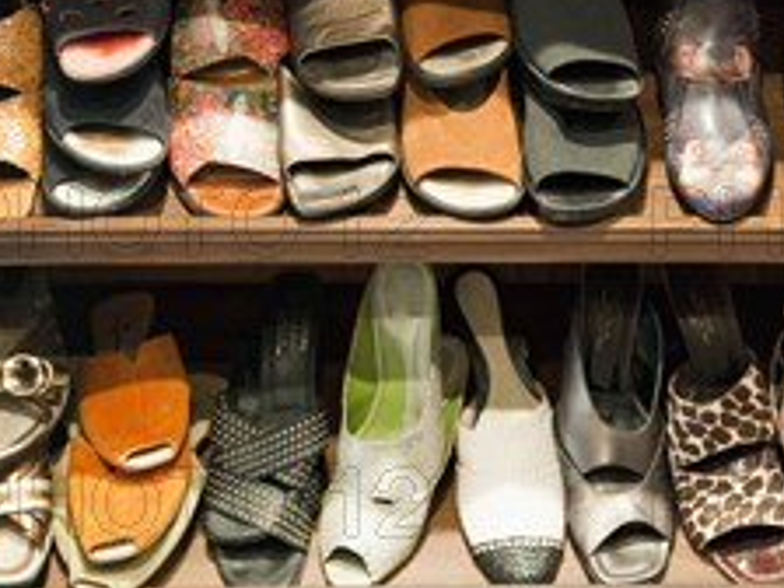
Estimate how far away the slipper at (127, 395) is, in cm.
266.6
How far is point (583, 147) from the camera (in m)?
2.46
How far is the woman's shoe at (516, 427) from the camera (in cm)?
264.1
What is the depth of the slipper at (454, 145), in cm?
248.0
